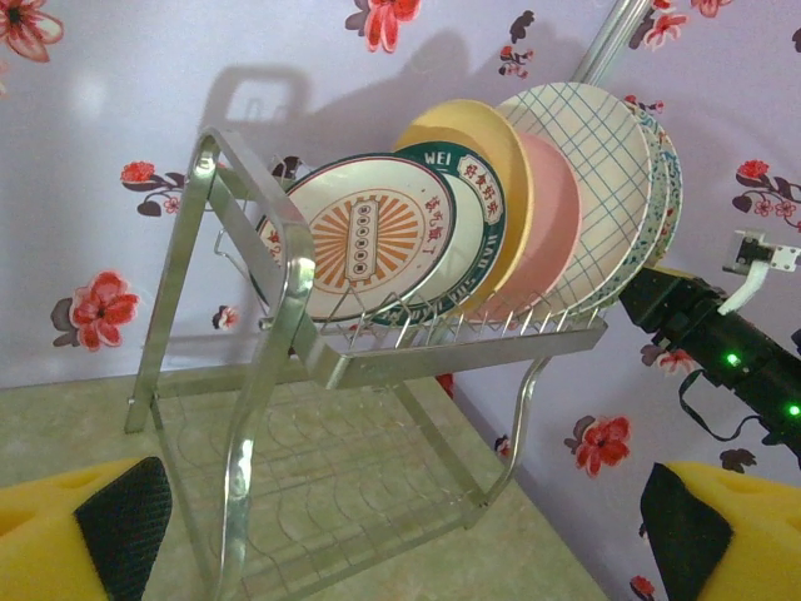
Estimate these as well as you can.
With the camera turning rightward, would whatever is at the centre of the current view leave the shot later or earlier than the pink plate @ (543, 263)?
Earlier.
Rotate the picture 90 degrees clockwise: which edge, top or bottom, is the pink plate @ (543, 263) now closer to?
Bottom.
